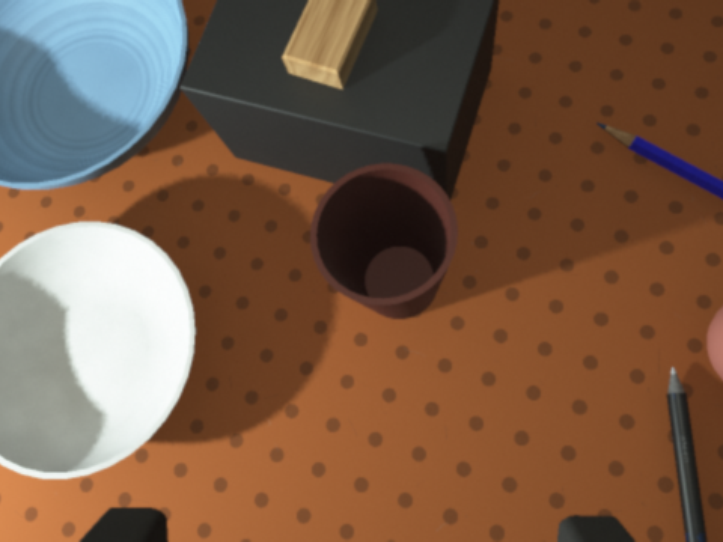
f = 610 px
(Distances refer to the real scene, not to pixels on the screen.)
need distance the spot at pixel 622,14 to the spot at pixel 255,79 Approx. 244 mm
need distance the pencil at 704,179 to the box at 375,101 Approx. 198 mm
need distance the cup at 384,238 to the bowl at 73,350 Approx. 203 mm
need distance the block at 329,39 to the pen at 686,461 Approx. 279 mm
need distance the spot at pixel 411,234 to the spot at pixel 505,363 Approx. 91 mm
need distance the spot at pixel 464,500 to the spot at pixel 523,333 Approx. 98 mm
